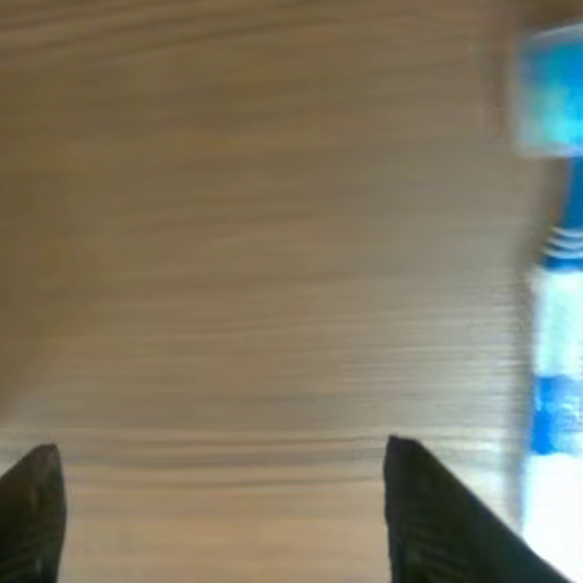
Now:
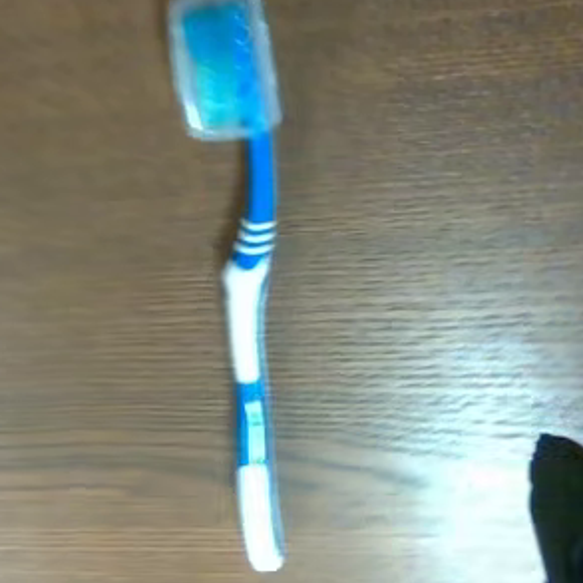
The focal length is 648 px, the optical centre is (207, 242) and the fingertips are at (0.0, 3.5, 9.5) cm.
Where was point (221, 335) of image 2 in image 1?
[520, 335]
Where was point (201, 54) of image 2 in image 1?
[553, 83]
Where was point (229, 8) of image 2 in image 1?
out of view
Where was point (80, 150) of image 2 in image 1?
[404, 168]
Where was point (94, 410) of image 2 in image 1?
[385, 406]
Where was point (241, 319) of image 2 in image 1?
[552, 319]
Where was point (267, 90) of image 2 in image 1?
out of view
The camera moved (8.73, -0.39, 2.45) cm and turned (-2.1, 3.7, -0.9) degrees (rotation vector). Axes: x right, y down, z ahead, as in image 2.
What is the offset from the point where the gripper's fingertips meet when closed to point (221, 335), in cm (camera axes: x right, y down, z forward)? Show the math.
Match in image 1: (520, 335)
Lens distortion: small
Without the rotation = (520, 335) rotated by (2.1, -3.7, 0.9) degrees = (467, 313)
Shift in x = 467 - 221 = 246 px
Pixels from centre = 467 - 207 = 260 px
Depth = (focal length × move right - pixels from centre × move ahead) / shift = (648 × 8.73 - 260 × 2.45) / 246 = (5657.04 - 637) / 246 = 5020.04 / 246 = 20.4 cm
Right of the camera = (x - centre x) × depth / focal length = (221 - 207) × 20.4 / 648 = 0.4 cm
Down from the camera = (y - centre y) × depth / focal length = (335 - 242) × 20.4 / 648 = 2.9 cm
Offset = (right, down, depth) - fingertips = (0.4, 2.9, 20.4) - (0.0, 3.5, 9.5) = (0.4, -0.6, 10.9) cm
Would closing now pinch that exact spot? no
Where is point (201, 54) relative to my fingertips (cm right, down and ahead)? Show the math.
Match in image 1: (553, 83)
Lens distortion: small
Without the rotation = (553, 83) rotated by (2.1, -3.7, 0.9) degrees = (506, 68)
Shift in x = 506 - 201 = 305 px
Pixels from centre = 506 - 207 = 299 px
Depth = (focal length × move right - pixels from centre × move ahead) / shift = (648 × 8.73 - 299 × 2.45) / 305 = (5657.04 - 732.55) / 305 = 4924.49 / 305 = 16.1 cm
Right of the camera = (x - centre x) × depth / focal length = (201 - 207) × 16.1 / 648 = -0.1 cm
Down from the camera = (y - centre y) × depth / focal length = (54 - 242) × 16.1 / 648 = -4.7 cm
Offset = (right, down, depth) - fingertips = (-0.1, -4.7, 16.1) - (0.0, 3.5, 9.5) = (-0.1, -8.2, 6.6) cm
Would closing now pinch that exact spot? no
